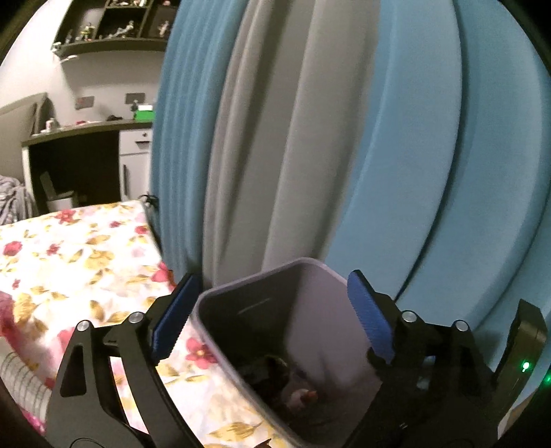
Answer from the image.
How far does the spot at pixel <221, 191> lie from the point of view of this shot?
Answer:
~38.7 cm
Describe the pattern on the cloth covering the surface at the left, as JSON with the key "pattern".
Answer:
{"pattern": "floral"}
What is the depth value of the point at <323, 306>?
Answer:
~33.1 cm
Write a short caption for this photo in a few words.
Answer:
Gripper over an open bin beside curtains
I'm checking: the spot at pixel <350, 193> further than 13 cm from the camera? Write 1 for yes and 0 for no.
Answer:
1
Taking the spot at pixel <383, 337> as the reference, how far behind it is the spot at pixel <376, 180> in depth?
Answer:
~18.0 cm
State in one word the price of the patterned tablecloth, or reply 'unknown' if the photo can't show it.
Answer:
Unknown
